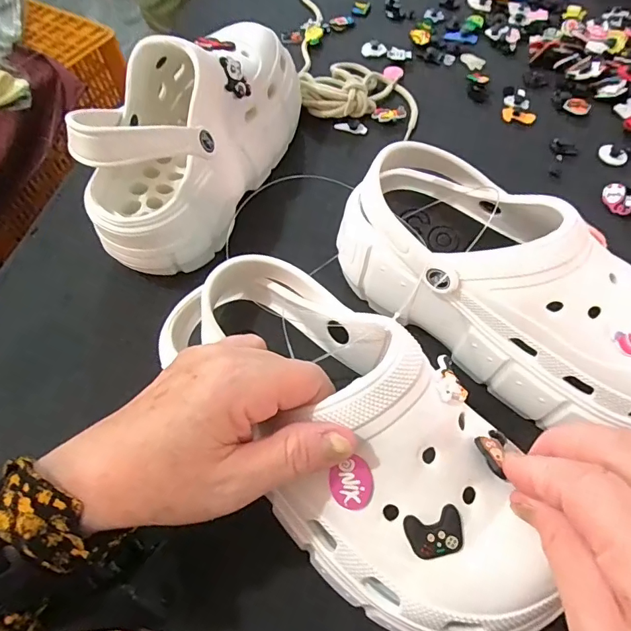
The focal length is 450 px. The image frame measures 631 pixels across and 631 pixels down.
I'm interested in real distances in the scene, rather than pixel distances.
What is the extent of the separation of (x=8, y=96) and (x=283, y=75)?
0.972m

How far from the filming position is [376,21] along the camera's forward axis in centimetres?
55.0

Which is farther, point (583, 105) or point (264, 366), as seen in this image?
point (583, 105)

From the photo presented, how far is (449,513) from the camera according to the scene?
19.9cm

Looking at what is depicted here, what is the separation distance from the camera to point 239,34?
1.277 feet

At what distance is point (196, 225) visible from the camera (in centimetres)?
33.4

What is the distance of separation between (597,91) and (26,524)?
0.597m

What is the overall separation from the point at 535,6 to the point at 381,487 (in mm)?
640

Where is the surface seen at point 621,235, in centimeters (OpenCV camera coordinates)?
(27.2, -7.1, 40.0)

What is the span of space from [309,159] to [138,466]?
1.126 ft

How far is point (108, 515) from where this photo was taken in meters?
0.175

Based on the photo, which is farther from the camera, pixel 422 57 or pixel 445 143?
pixel 422 57

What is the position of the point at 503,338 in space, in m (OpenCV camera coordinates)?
(0.114, 0.014, 0.274)

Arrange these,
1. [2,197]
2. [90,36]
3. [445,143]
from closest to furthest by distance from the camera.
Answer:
[445,143] < [2,197] < [90,36]

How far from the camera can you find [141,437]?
176 millimetres

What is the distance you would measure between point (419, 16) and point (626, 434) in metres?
0.575

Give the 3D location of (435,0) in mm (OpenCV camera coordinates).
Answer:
(152, -399, 572)

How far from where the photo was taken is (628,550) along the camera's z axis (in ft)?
0.445

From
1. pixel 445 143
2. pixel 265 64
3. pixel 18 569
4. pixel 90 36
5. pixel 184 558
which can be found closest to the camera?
pixel 18 569

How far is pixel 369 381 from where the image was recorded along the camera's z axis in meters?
0.197

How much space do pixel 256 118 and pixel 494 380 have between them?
0.280m

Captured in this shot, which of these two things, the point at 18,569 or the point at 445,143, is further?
the point at 445,143

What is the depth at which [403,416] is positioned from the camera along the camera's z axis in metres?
0.201
